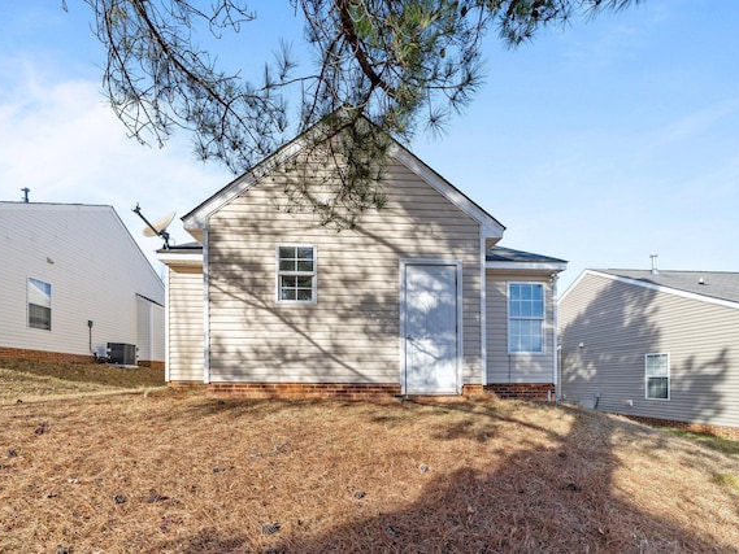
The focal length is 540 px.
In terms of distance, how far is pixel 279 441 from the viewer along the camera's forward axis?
646 centimetres

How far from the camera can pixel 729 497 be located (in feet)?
20.5

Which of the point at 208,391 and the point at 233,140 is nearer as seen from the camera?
the point at 233,140

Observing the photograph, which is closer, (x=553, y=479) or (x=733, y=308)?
(x=553, y=479)

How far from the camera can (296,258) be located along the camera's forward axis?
31.4 feet

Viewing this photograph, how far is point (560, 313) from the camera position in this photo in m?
22.4

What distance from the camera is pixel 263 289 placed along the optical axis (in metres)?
9.42

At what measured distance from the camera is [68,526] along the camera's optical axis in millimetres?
4248

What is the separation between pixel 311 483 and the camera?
207 inches

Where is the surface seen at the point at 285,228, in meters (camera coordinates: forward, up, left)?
(9.60, 0.86, 1.51)

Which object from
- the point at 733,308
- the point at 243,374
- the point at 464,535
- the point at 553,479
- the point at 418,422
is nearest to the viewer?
the point at 464,535

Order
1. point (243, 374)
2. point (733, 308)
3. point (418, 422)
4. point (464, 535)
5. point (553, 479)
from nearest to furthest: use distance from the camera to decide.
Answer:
1. point (464, 535)
2. point (553, 479)
3. point (418, 422)
4. point (243, 374)
5. point (733, 308)

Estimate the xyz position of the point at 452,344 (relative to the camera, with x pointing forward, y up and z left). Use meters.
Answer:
(9.75, -1.22, -1.50)

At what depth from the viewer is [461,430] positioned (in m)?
7.28

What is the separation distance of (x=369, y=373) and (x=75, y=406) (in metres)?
4.68

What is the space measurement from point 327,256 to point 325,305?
89cm

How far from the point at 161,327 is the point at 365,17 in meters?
22.8

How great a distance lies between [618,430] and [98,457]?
7.19 metres

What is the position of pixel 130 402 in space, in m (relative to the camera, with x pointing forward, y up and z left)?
(8.46, -2.00, 3.79)

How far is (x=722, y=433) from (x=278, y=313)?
12673 mm

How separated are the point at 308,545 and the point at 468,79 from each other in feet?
14.8

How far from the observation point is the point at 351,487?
522 centimetres

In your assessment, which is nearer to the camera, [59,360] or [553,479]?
[553,479]
